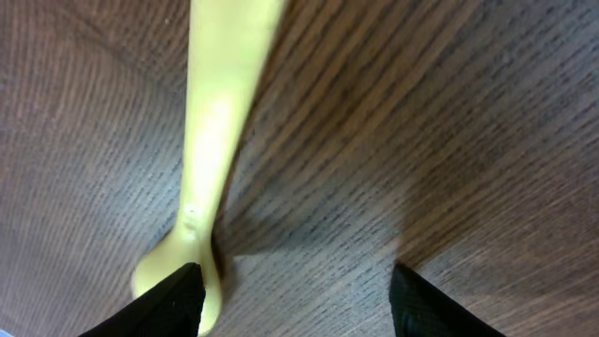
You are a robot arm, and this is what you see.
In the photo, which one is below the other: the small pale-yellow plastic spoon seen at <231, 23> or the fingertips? The fingertips
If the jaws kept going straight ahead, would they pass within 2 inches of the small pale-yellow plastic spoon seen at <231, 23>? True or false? False
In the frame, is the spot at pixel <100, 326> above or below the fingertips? Below
